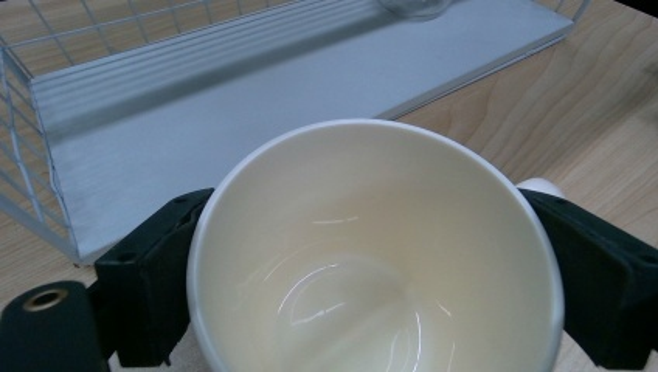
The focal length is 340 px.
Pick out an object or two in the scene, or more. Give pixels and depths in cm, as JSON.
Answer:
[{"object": "mug", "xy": [373, 262], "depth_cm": 12.5}]

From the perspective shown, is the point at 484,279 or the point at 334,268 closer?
the point at 484,279

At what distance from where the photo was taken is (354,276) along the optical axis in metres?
0.123

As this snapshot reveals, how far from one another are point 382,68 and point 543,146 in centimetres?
12.1

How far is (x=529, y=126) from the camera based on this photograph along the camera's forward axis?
234mm

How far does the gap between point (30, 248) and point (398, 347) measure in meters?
0.184

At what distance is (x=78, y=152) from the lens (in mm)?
186

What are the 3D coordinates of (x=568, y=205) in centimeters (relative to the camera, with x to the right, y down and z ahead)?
(5.8, 0.5, 8.1)

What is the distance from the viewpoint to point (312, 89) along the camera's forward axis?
0.734 feet

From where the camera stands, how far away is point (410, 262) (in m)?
0.117

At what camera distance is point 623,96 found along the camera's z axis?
257 millimetres

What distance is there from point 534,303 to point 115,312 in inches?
3.45

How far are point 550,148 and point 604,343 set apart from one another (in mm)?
192

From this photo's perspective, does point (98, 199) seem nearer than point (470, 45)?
Yes

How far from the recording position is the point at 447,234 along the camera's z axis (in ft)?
0.328

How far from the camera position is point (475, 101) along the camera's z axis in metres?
0.247

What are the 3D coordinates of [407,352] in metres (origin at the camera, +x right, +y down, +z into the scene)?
(0.025, 0.053, 0.108)

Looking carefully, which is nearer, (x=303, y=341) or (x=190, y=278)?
(x=190, y=278)
